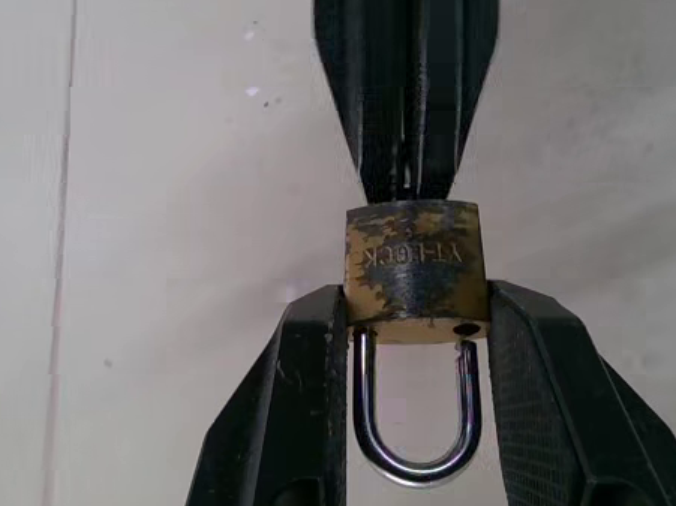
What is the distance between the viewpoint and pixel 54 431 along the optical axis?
0.20 m

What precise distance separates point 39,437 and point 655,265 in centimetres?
19.2

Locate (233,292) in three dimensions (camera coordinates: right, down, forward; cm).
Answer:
(-3.2, 1.2, 18.4)

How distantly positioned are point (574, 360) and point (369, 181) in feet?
0.15

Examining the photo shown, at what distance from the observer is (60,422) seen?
0.640 ft

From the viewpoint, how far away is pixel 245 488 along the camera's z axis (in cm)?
6.0

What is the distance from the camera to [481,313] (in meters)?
0.09

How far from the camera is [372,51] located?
9.6cm

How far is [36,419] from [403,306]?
16.5 cm

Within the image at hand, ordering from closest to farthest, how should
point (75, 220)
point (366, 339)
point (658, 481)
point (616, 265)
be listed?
point (658, 481), point (366, 339), point (616, 265), point (75, 220)

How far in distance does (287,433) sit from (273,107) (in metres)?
0.17

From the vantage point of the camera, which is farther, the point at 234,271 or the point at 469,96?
the point at 234,271

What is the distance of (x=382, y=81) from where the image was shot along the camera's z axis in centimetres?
9.8

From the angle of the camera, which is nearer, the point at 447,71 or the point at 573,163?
the point at 447,71

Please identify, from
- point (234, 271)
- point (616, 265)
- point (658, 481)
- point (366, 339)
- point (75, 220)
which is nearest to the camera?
point (658, 481)

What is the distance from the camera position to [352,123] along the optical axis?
10.0 cm

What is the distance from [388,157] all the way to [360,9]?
0.078ft

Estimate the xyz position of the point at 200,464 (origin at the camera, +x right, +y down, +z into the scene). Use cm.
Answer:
(-1.5, 2.3, 6.4)

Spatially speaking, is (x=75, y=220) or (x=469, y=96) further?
(x=75, y=220)

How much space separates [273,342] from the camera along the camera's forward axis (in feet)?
0.26

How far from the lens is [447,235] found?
0.304 ft

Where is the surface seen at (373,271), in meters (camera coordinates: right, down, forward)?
(0.006, 0.003, 0.092)

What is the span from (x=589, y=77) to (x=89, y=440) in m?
0.18
